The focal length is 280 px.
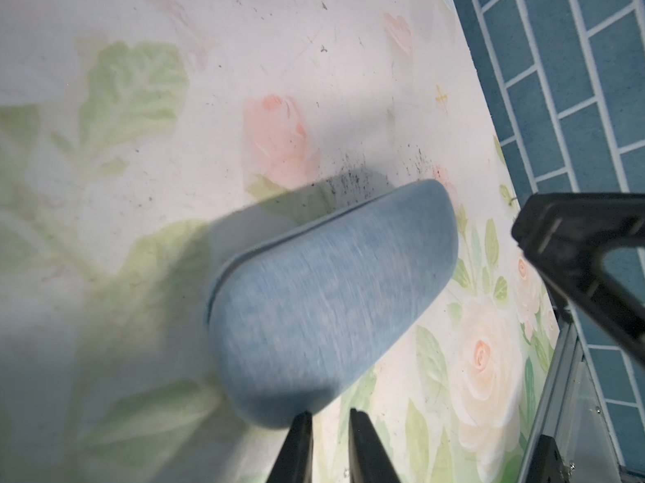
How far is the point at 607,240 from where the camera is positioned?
0.074 metres

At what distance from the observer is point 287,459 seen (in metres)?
0.066

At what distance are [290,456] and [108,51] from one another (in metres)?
0.142

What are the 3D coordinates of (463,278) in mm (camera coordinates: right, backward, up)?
(125, -237, -31)

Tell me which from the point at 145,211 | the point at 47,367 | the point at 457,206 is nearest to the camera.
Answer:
the point at 47,367

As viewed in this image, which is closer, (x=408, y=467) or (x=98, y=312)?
(x=98, y=312)

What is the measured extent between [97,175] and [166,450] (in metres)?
0.091

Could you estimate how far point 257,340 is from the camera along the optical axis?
87 mm

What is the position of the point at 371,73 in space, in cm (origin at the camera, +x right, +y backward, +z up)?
(3.7, -20.8, 11.4)

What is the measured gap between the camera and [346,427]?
0.440ft

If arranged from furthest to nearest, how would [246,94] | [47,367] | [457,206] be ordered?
[457,206]
[246,94]
[47,367]

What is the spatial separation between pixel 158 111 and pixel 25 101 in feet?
0.118

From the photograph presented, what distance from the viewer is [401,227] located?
13.3cm

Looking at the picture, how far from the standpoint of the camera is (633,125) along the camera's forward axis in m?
0.309

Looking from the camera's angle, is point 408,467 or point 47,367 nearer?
point 47,367

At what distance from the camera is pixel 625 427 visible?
0.401 metres

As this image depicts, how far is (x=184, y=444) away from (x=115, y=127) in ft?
0.357

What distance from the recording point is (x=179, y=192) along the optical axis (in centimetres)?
11.2

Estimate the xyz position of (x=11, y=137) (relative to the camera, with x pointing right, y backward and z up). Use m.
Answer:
(-0.093, -0.088, 0.029)

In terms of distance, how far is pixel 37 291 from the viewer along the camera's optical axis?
8.3 cm

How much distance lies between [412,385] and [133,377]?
5.98 inches

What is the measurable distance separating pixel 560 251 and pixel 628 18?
390 mm

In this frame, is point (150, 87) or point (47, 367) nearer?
point (47, 367)
